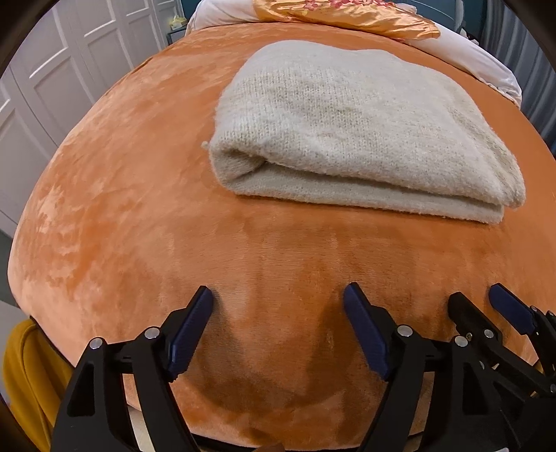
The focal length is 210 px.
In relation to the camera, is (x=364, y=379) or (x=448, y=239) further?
(x=448, y=239)

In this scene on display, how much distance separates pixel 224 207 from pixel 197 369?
102 millimetres

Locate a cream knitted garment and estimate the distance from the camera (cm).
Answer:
(354,128), 10.1 cm

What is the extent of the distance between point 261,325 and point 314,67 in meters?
0.157

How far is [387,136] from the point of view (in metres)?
0.099

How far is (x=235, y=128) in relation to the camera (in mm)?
95

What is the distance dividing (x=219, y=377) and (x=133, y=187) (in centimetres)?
16.1

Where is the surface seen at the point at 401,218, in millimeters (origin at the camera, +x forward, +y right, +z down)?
(132, 85, -12)

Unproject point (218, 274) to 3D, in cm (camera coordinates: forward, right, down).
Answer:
(11.9, -3.4, 2.2)

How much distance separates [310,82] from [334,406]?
7.03 inches

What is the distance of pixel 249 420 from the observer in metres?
0.083

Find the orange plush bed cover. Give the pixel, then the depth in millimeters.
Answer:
[138, 216], 139 millimeters

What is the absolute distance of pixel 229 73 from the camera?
255 millimetres

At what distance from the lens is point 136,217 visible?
5.45 inches

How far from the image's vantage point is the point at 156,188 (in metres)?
0.151

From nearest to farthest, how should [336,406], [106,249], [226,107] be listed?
[336,406]
[226,107]
[106,249]

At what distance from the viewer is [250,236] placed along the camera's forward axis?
5.09 inches

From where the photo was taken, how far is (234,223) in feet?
0.439
